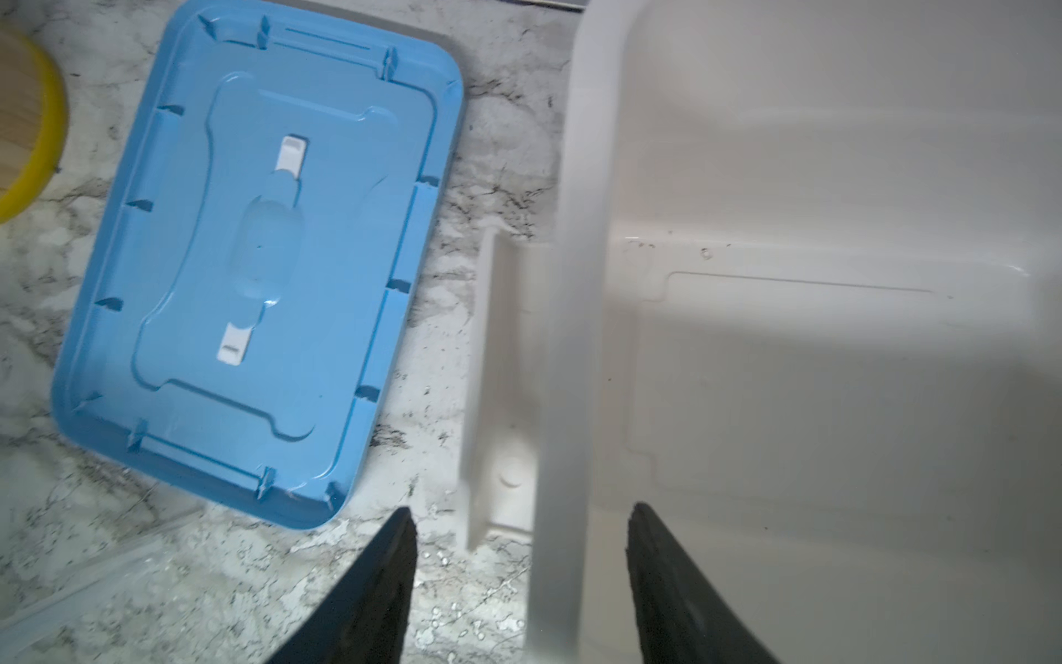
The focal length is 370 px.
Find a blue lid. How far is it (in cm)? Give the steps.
Location: (344, 241)
Opposite edges: (106, 202), (412, 297)
Span in pixels = √((412 - 106)² + (297 - 202)²) = 320 px
True span ≈ 24.7 cm
Depth = focal length · true span / span in pixels = 370 · 24.7 / 320 = 28.6 cm
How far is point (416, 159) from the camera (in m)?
0.271
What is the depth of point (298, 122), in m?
0.284
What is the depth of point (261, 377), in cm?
27.4
